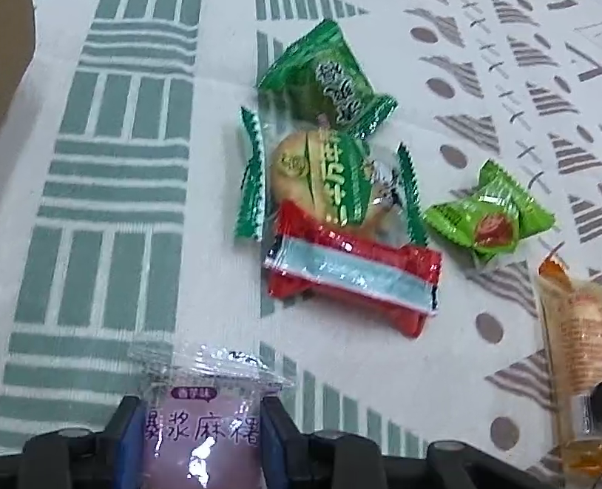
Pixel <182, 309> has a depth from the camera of 7 in.
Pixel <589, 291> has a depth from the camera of 9 in.
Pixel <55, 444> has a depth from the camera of 3 in.
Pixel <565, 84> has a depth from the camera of 14 in.
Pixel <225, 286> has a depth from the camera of 8 in.
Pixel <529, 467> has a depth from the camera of 8 in.
